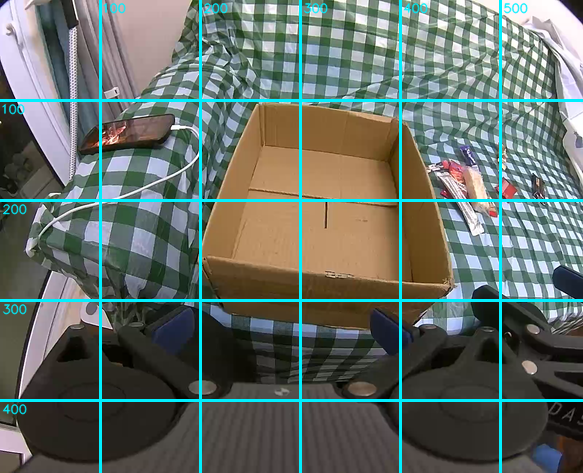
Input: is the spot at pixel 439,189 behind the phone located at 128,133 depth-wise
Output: Yes
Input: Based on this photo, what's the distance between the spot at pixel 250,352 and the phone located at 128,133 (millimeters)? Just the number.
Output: 402
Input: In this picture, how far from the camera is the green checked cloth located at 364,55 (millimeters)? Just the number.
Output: 586
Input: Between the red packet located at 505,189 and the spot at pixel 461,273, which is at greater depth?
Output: red packet located at 505,189
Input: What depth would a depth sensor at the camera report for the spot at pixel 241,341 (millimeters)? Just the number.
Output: 393
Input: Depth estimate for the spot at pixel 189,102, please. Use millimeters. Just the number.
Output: 445
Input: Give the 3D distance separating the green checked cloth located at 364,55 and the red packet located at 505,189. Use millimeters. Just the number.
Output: 519
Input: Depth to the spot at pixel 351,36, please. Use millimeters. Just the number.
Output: 557
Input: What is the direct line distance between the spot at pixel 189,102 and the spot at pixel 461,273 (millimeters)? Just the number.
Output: 586
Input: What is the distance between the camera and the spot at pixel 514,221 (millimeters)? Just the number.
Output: 459
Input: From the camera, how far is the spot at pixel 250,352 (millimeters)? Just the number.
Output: 412
